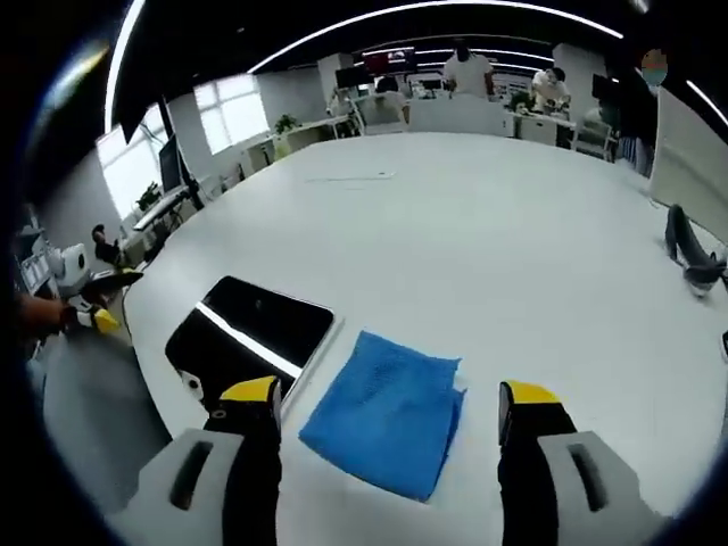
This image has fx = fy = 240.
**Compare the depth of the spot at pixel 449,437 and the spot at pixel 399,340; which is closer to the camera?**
The spot at pixel 449,437 is in front.

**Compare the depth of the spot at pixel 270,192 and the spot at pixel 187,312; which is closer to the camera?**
The spot at pixel 187,312 is in front.

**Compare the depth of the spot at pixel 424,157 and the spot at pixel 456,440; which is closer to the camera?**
The spot at pixel 456,440 is in front.

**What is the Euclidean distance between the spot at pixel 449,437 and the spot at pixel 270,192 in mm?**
roughly 686 millimeters

